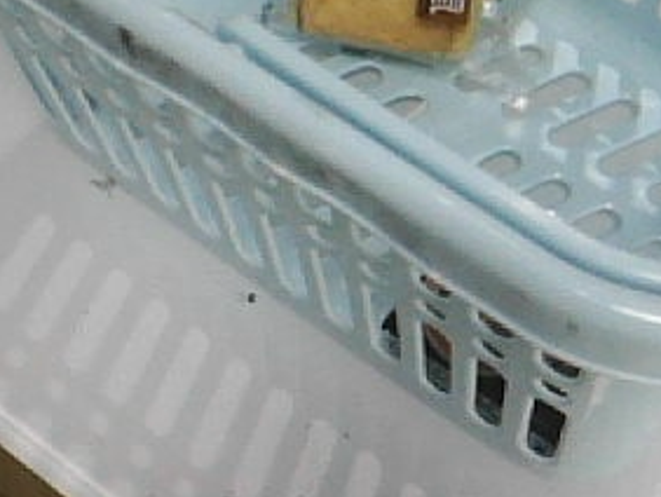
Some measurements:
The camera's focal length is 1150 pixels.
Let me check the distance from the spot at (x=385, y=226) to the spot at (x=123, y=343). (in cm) 20.5 cm.
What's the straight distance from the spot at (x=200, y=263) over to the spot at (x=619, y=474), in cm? 16.6 cm.
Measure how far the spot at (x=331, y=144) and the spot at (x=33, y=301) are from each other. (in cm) 22.7 cm.
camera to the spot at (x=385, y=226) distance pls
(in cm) 22.3 cm.
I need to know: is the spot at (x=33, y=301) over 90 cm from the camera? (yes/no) No.
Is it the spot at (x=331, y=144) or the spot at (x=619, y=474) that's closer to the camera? The spot at (x=331, y=144).
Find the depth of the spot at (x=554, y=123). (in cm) 44.0 cm.
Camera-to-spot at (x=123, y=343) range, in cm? 40.7 cm.
